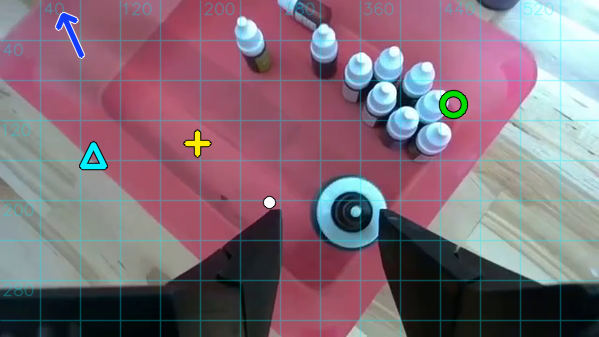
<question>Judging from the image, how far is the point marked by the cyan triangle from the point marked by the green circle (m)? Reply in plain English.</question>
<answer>Going straight from the point marked by the cyan triangle to the point marked by the green circle covers 0.275 metres.</answer>
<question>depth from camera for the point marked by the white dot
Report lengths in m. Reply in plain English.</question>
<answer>From where the picture was taken, the point marked by the white dot is about 0.219 metres away.</answer>
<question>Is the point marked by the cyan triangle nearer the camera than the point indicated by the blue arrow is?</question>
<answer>Nope.</answer>
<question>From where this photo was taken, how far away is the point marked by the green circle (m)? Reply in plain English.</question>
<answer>Relative to the camera, the point marked by the green circle sits at a depth of 0.215 metres.</answer>
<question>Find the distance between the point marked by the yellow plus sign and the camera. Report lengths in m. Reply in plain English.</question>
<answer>The camera sees the point marked by the yellow plus sign at a depth of 0.230 metres.</answer>
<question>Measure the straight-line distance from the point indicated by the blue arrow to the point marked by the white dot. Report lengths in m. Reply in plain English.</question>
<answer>Straight-line distance, the point indicated by the blue arrow to the point marked by the white dot: 0.179 metres.</answer>
